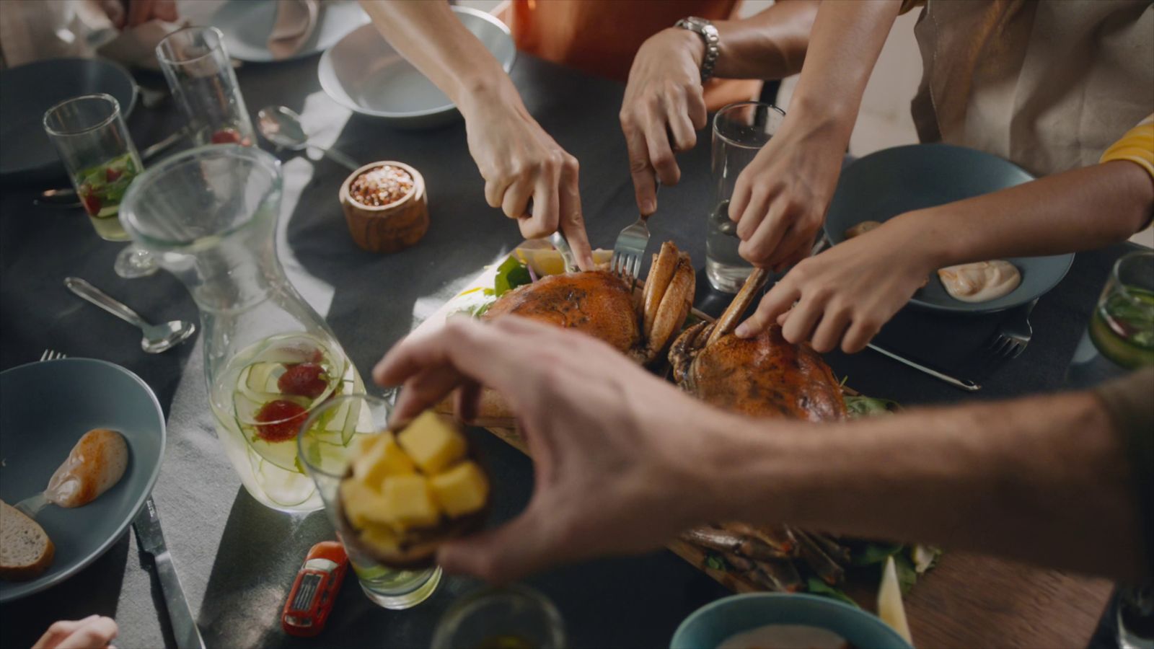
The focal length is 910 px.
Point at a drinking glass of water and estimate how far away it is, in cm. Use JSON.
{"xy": [726, 169], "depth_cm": 72.0}
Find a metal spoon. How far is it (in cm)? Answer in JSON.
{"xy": [130, 315], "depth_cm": 73.9}
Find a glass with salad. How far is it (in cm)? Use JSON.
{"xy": [99, 168], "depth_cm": 75.4}
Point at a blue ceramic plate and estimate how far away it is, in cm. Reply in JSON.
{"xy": [932, 188], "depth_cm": 80.6}
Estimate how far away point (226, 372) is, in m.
0.564
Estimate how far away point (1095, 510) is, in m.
0.379
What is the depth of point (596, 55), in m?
1.031
